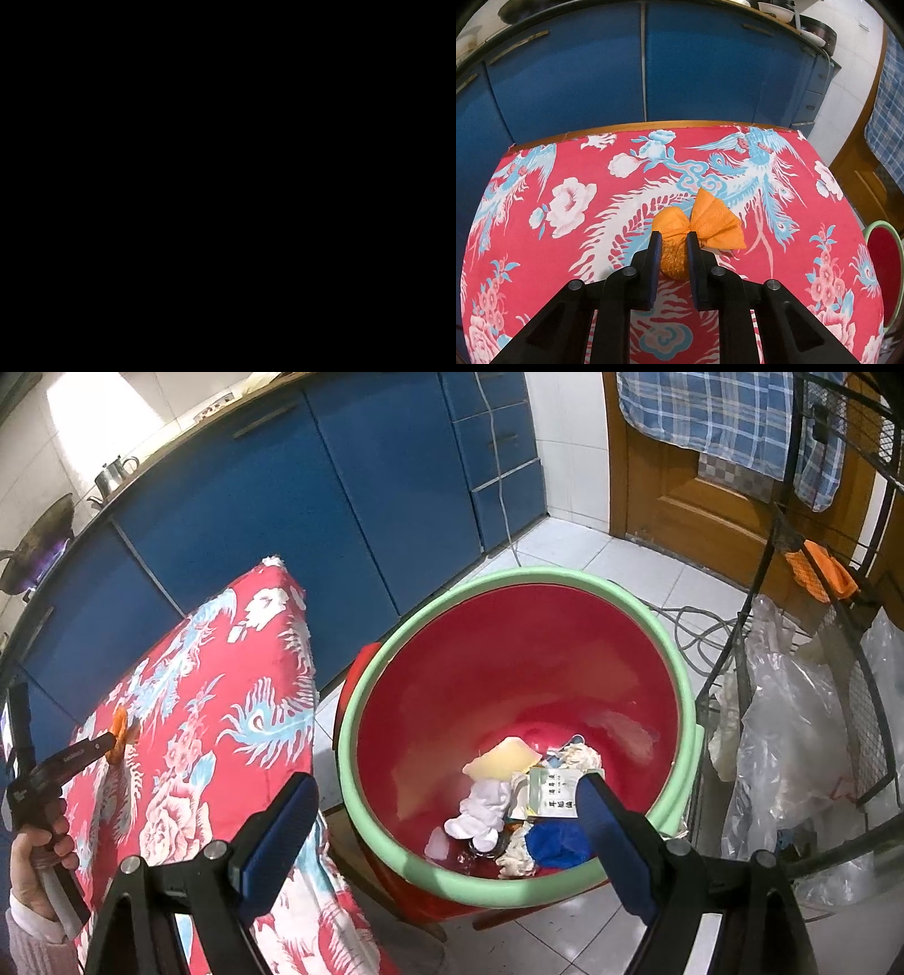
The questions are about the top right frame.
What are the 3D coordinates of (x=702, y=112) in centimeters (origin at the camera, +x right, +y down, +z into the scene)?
(7.3, -22.9, 55.4)

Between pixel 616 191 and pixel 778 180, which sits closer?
pixel 616 191

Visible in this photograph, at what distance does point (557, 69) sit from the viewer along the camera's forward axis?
26.3 cm

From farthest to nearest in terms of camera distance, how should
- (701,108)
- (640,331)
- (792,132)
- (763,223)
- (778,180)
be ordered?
1. (701,108)
2. (792,132)
3. (778,180)
4. (763,223)
5. (640,331)

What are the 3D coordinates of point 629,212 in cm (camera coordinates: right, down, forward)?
(-4.6, 2.8, 15.7)

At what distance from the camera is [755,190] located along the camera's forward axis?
0.181 meters

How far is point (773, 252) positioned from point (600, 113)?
1.503ft

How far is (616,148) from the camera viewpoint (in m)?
0.213

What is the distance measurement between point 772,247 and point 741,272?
1.54 inches

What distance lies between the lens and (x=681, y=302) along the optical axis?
4.32 inches

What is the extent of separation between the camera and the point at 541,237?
131mm

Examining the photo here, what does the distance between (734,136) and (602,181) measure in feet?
0.594

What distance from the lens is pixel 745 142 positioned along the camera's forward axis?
234 mm

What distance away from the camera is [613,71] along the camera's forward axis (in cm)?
34.0

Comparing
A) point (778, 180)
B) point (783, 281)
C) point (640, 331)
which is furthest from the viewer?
point (778, 180)

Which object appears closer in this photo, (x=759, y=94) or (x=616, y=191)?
(x=616, y=191)

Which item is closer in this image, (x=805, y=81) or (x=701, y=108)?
(x=701, y=108)

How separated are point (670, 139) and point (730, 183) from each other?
9.7 cm

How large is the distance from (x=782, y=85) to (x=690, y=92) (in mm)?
465

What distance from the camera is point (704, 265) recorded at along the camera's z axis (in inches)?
3.22

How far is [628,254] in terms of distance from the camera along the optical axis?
0.132m

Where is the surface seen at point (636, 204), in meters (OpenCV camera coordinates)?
(-0.040, 0.021, 0.164)

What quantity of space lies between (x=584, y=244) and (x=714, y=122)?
0.238 meters
